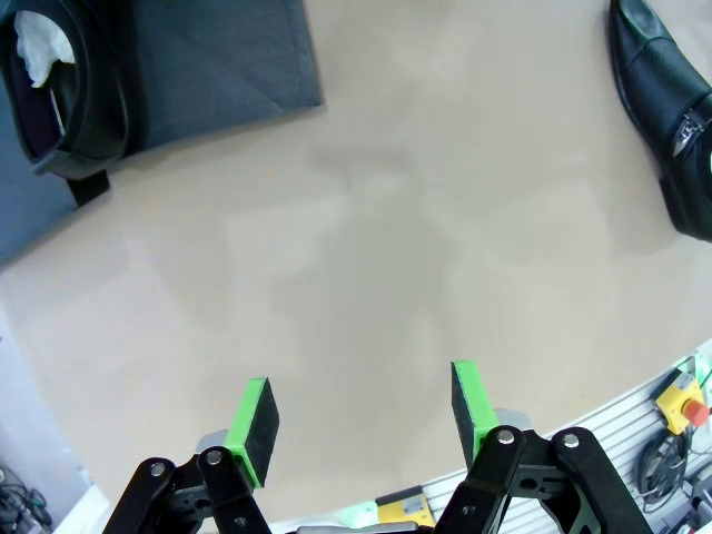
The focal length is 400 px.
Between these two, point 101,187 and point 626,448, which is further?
point 626,448

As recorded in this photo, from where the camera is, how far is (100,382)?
1.211 feet

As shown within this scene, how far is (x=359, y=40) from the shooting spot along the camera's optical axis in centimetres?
31.2

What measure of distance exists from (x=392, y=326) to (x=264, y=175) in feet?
0.57

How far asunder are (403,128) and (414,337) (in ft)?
0.61

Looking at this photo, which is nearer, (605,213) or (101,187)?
(101,187)

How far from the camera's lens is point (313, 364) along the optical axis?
366 millimetres

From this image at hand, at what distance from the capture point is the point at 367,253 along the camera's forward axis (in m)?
0.35

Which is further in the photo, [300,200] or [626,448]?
[626,448]

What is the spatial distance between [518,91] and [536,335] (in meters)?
0.23

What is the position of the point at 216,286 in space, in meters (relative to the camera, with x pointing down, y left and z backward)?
(0.011, 0.129, -0.351)

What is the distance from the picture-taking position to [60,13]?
0.494ft

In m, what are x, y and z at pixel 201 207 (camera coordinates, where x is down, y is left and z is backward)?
(-0.059, 0.140, -0.338)

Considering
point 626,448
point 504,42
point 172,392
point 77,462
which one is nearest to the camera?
point 504,42

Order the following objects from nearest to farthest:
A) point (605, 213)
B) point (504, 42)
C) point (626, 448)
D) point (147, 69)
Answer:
point (147, 69)
point (504, 42)
point (605, 213)
point (626, 448)

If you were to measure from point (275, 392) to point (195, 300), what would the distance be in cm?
11.5

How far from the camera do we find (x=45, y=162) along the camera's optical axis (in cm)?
17.4

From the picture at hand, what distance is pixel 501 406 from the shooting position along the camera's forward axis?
0.37 m

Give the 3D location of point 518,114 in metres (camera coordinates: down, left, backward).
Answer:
(-0.144, -0.144, -0.325)

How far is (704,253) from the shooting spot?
13.79 inches

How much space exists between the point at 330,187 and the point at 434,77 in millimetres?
134

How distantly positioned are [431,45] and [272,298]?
268 mm

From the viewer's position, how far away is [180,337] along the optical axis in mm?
360
